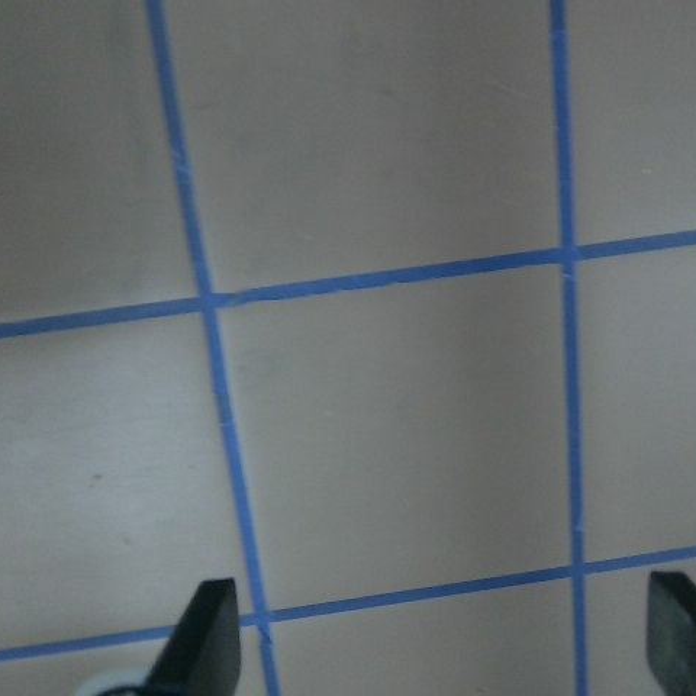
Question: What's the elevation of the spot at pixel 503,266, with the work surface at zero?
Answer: around 0.0 cm

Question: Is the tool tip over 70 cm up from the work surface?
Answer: no

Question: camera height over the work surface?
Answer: around 43.6 cm

